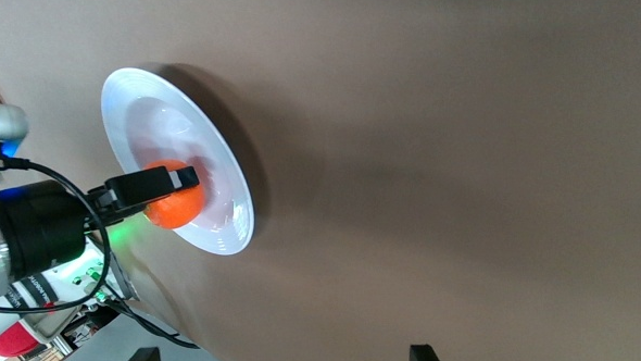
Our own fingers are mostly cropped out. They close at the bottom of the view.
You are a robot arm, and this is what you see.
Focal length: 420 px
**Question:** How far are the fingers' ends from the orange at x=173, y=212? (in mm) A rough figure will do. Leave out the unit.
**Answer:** 309

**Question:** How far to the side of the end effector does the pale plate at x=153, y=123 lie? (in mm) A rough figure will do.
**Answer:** left: 159

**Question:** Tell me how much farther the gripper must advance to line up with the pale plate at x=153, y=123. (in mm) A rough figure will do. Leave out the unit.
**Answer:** 303

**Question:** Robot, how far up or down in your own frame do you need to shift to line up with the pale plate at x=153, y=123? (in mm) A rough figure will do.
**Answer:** up: 106

